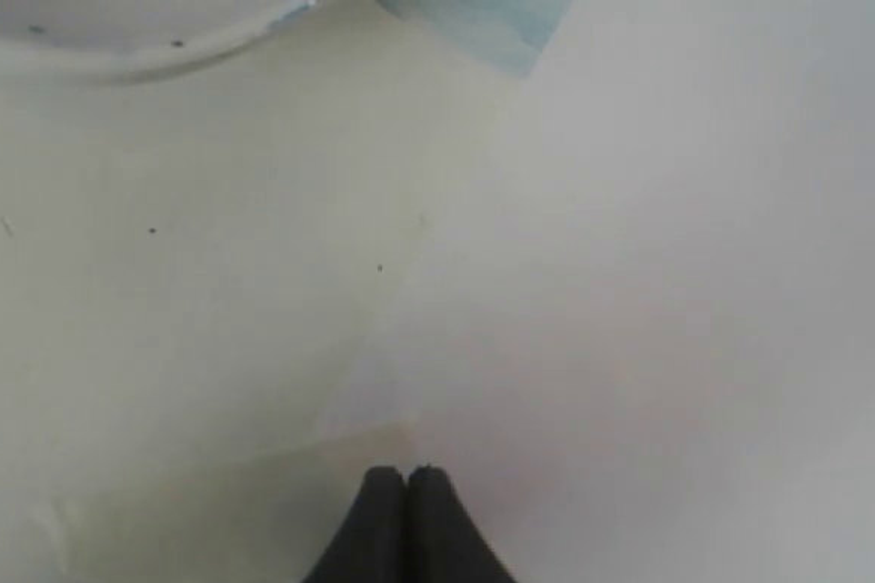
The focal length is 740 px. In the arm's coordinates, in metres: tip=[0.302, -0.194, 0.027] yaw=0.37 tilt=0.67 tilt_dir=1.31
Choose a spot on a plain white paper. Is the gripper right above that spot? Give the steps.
Plain white paper: at (668, 376)
Spot straight below the gripper: (406, 522)
Offset right in the image ≈ 0.054 m
Offset up in the image ≈ 0.025 m
Image right, in the arm's axes = (cos(yaw), sin(yaw)) = (cos(0.37), sin(0.37)) = (0.932, 0.362)
Image up, in the arm's axes = (-sin(yaw), cos(yaw)) = (-0.362, 0.932)
Move = offset right * image right + offset up * image up = 0.054 * (0.932, 0.362) + 0.025 * (-0.362, 0.932) = (0.041, 0.043) m
Target = tip + move = (0.302, -0.194) + (0.041, 0.043) = (0.343, -0.151) m
Distance to move = sqrt(0.041^2 + 0.043^2) = 0.059 m
Lined up (within 0.02 m)? 0.059 >= 0.02, so no
